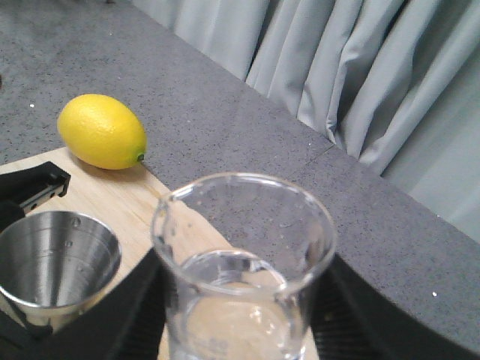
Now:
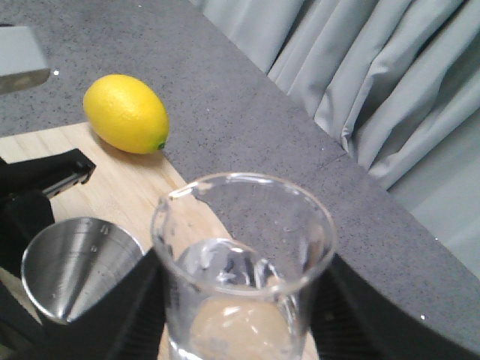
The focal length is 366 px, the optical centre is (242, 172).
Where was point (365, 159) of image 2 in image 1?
[354, 148]
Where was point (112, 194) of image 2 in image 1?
[96, 212]
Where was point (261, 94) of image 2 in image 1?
[241, 101]
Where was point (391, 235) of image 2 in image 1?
[390, 217]
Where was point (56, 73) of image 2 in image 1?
[32, 105]
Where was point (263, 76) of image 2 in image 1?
[241, 83]
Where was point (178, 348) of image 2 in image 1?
moved
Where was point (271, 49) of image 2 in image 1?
[244, 57]
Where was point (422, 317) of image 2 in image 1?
[434, 294]
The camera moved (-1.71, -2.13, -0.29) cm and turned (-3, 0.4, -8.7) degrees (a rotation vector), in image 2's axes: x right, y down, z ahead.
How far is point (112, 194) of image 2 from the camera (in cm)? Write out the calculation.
In image 1: (96, 212)
Lens distortion: small
Without the rotation = (96, 212) rotated by (3, -0.4, 8.7) degrees = (91, 170)
Parallax in y = 170 − 194 = -24 px
Pixels from centre = 170 − 172 = -2 px
Depth = (focal length × move down − pixels from centre × move ahead) ÷ parallax = (366 × (-2.13) − (-2) × (-0.29)) ÷ (-24) = (-779.58 − 0.58) ÷ (-24) = -780.16 ÷ (-24) = 32.5 cm
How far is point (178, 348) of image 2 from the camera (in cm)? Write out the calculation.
In image 1: it moved, so can't triangulate
Depth ≈ 10.5 cm
